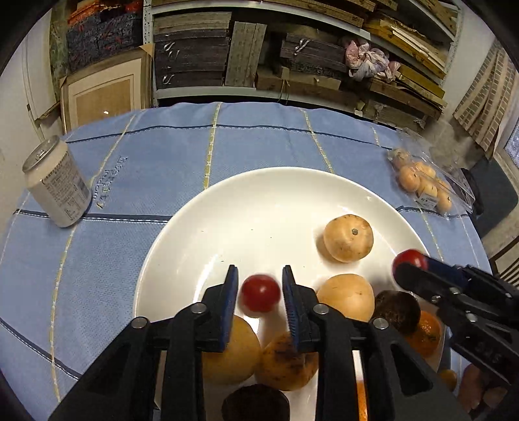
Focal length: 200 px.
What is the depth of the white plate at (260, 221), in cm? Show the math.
Actual span ~ 9.9 cm
Edges: (266, 168), (279, 282)
Span in the image = sqrt((279 - 266)**2 + (282 - 168)**2) = 115 px
Distance from the camera = focal length * actual span / span in the image = 200 * 9.9 / 115 = 17.2 cm
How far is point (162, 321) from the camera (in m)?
0.073
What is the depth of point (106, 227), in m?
0.158
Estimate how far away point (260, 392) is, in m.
0.084
